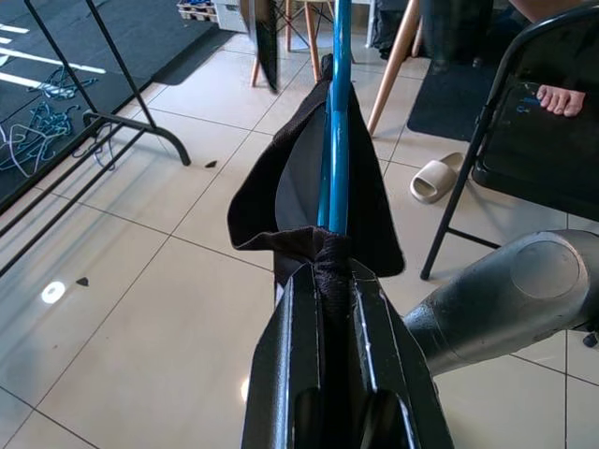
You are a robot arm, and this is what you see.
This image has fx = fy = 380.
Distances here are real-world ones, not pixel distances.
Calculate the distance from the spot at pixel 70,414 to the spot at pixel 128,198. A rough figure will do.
around 27 inches
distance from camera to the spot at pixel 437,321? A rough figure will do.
around 15 inches
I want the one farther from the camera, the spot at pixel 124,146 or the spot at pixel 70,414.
the spot at pixel 124,146
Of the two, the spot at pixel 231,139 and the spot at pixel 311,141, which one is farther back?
the spot at pixel 231,139
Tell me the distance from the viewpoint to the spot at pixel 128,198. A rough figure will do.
around 51 inches
